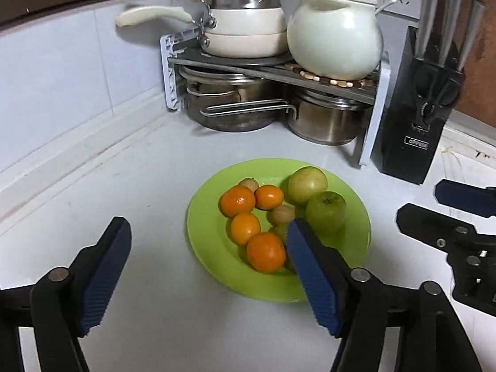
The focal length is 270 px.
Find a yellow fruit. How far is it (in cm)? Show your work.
Location: (245, 226)
Edge pixels: (231, 238), (255, 216)
Apparent size = √((255 - 231)² + (238 - 216)²) = 33 px
Physical size ≈ 3.5 cm
Depth = focal length × physical size / apparent size = 270 × 3.5 / 33 = 28.6 cm
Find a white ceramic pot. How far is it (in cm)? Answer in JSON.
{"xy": [335, 39], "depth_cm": 30.9}
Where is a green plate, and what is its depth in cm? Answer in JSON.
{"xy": [220, 256], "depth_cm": 26.6}
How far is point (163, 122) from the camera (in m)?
0.54
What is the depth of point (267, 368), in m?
0.17
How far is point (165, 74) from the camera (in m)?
0.51
